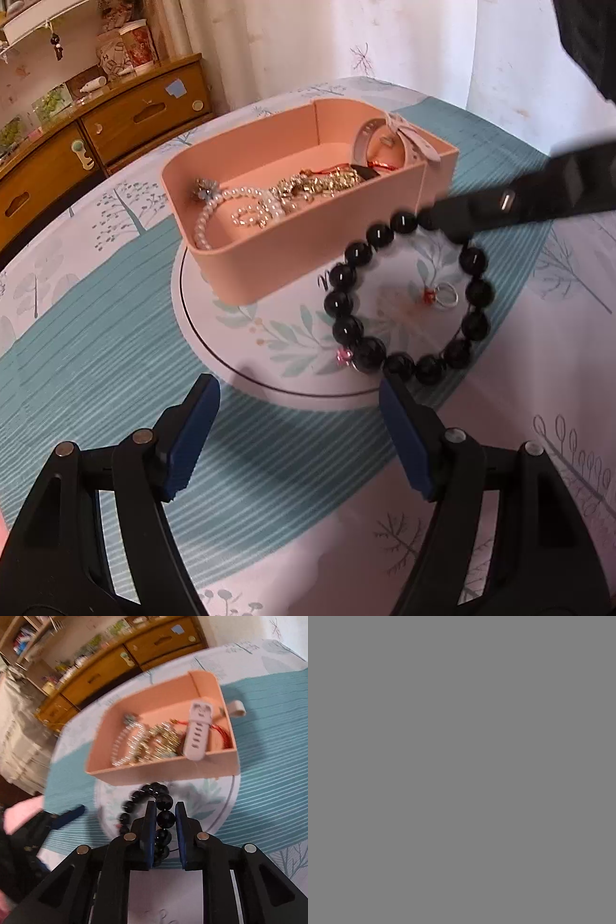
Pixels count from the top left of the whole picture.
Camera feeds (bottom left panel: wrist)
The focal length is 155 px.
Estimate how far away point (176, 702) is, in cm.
20.5
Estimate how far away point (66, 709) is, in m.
0.828
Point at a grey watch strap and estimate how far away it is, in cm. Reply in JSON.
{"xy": [196, 732], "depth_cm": 10.8}
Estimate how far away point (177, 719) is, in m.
0.199
